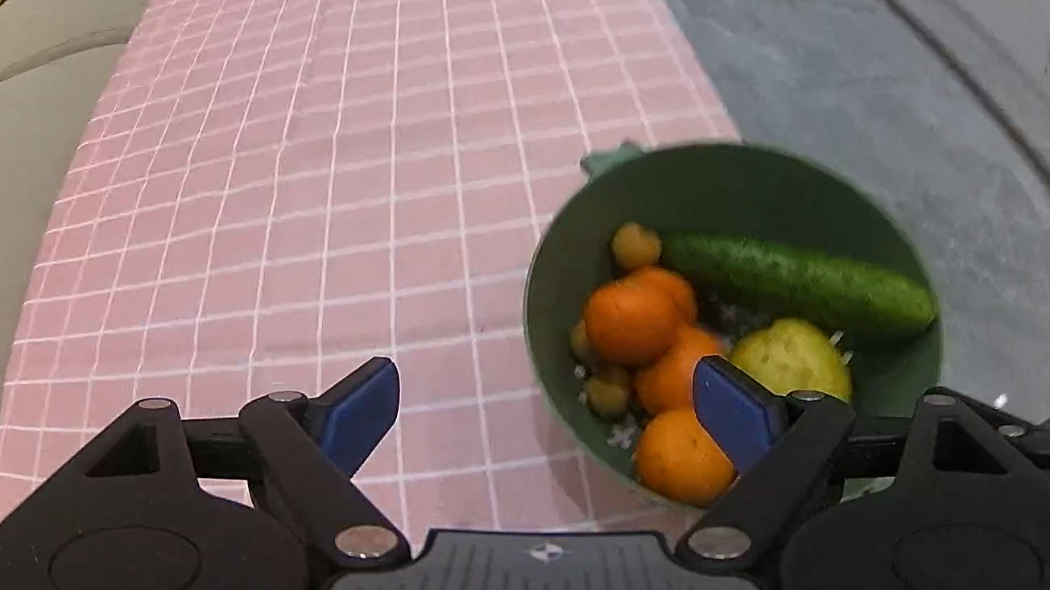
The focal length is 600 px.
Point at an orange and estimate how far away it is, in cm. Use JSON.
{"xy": [664, 385], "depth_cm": 26.5}
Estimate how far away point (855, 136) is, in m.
0.972
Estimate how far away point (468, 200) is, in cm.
40.0
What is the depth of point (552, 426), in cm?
30.4
